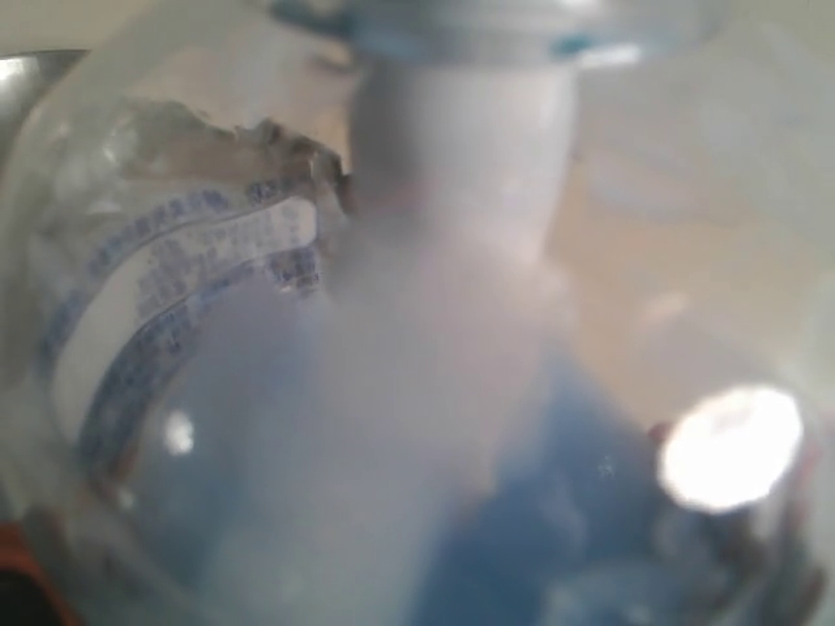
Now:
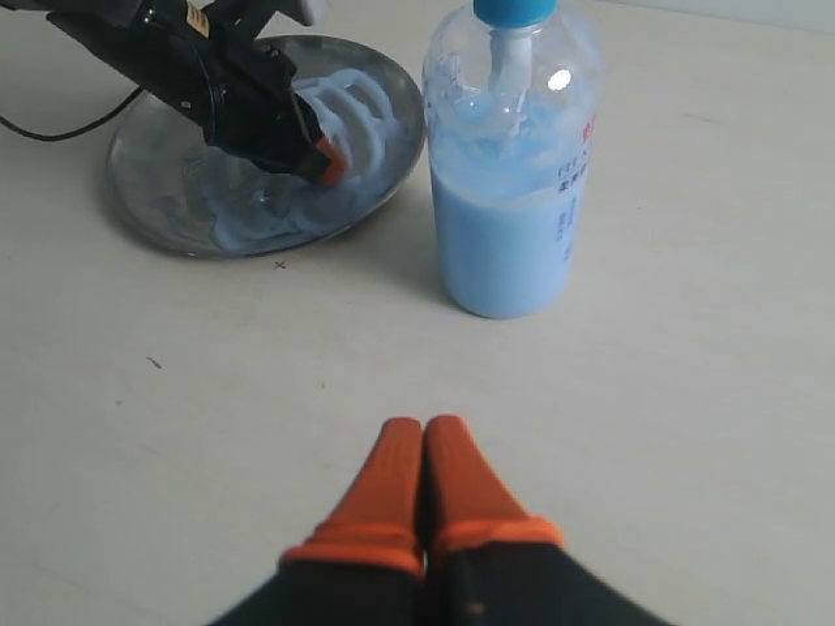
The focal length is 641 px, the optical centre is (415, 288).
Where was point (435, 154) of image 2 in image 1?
out of view
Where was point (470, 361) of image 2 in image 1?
out of view
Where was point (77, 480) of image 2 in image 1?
out of view
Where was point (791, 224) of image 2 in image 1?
out of view
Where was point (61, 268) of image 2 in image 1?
out of view
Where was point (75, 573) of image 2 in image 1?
out of view
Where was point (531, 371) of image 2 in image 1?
out of view
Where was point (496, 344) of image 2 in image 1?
out of view
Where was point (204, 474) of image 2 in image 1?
out of view
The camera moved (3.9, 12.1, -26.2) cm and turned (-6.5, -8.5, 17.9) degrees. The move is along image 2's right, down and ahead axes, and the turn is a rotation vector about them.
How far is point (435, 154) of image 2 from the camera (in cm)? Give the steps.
Same point in image 1: out of view, so can't triangulate
Depth by eye ≈ 33.4 cm
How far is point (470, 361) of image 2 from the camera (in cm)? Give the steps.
Same point in image 1: out of view, so can't triangulate
Depth by eye ≈ 40.5 cm
